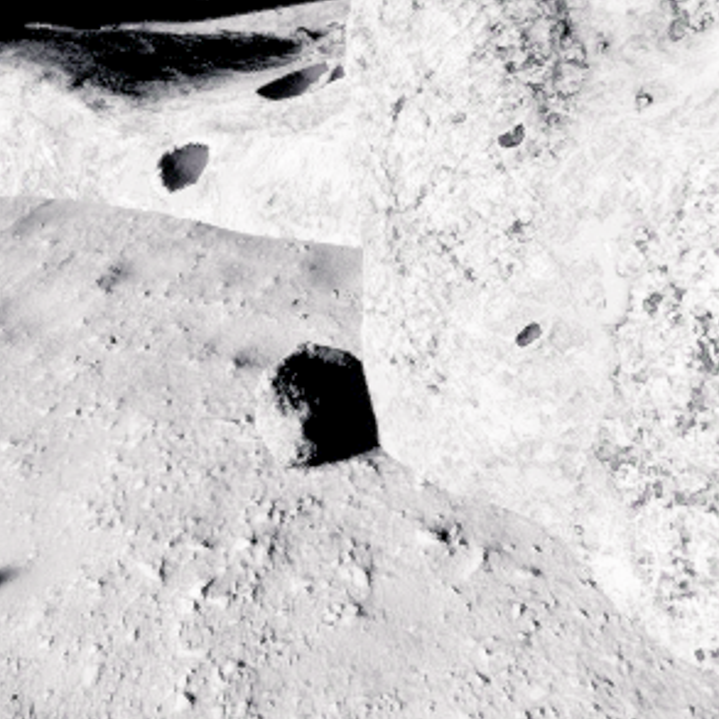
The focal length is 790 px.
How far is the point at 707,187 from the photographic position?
2620mm

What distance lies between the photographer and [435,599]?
11.2ft

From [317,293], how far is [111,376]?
160 cm

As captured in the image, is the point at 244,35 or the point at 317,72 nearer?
the point at 317,72

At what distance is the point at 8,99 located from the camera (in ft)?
32.9

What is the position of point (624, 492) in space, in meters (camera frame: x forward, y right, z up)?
(3.10, 1.05, -0.51)

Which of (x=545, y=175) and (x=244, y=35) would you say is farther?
(x=244, y=35)

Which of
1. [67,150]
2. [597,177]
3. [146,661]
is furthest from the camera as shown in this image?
[67,150]

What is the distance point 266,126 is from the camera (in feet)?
25.9

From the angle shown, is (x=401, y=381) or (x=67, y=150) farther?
(x=67, y=150)

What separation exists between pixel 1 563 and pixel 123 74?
26.9 feet

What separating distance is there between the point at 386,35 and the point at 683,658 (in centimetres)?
280

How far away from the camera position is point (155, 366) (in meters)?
5.67

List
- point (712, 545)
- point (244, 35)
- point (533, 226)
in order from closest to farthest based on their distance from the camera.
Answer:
point (712, 545) → point (533, 226) → point (244, 35)

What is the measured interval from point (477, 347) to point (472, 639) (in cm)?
117

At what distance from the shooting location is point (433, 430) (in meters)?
3.82

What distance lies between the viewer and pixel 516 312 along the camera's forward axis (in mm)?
3238

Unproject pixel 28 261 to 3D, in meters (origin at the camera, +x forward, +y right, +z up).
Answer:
(7.93, -3.27, 1.02)

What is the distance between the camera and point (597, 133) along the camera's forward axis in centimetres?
292

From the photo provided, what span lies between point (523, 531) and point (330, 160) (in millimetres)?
4312

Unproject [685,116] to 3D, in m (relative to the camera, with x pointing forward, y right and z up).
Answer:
(2.78, 1.22, 0.91)

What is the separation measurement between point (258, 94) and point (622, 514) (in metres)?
7.37

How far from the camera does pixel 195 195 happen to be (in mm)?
8079
